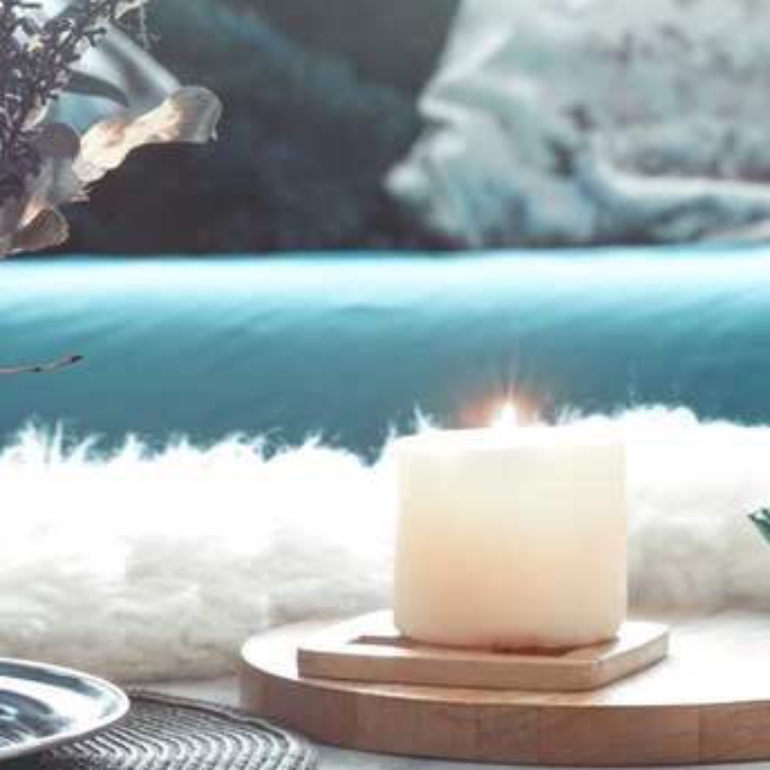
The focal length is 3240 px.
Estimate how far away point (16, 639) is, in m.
1.500
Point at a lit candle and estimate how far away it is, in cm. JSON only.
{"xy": [511, 538], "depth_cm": 137.6}
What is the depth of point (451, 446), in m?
1.385
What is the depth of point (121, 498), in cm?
163.6
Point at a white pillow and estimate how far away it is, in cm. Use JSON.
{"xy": [661, 70], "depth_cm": 324.8}
